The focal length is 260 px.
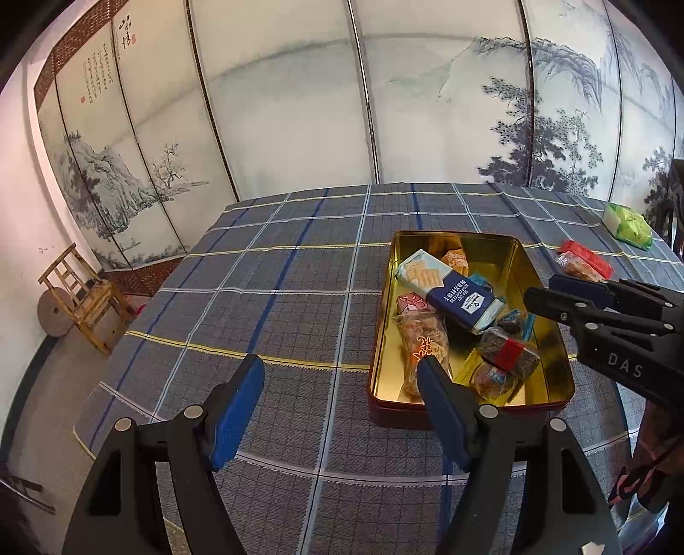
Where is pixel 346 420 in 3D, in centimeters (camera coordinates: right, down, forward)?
(0.5, 11.5, 21.3)

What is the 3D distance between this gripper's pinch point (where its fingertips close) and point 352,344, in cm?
14.7

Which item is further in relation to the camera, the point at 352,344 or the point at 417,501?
the point at 352,344

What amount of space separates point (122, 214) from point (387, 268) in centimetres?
146.7

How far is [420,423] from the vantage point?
0.181 m

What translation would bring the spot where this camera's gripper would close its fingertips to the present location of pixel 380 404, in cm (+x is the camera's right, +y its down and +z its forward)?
(2.9, 4.6, 4.3)

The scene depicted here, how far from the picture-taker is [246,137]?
0.700m

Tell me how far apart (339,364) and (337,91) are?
0.707 m

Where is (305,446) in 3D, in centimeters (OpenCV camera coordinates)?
(-3.1, 13.6, 19.8)

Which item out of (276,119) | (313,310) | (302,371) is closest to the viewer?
(302,371)

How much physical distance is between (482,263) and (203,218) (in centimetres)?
105.0

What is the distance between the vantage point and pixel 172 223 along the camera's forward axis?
1055mm

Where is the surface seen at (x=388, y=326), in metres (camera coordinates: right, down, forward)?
(0.053, 0.039, 0.283)

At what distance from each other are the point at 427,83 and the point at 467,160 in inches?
10.27

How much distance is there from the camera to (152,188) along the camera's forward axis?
0.920 meters

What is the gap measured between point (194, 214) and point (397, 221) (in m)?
0.925

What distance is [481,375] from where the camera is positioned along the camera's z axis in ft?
0.660

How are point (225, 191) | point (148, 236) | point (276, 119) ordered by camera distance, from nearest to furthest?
point (276, 119) < point (225, 191) < point (148, 236)

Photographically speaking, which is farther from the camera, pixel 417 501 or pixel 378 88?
pixel 378 88

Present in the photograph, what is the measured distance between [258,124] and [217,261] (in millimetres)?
508

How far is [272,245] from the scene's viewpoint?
1.510 feet

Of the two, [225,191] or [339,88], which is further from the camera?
[225,191]

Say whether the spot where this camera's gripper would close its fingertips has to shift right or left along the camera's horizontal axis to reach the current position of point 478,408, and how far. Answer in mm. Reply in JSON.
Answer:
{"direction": "right", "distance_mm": 46}

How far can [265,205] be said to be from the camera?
2.079 ft

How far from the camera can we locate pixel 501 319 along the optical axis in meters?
0.234

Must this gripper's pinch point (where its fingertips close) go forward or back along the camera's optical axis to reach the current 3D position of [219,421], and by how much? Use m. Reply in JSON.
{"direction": "back", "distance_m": 0.062}

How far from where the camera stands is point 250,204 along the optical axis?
0.665 meters
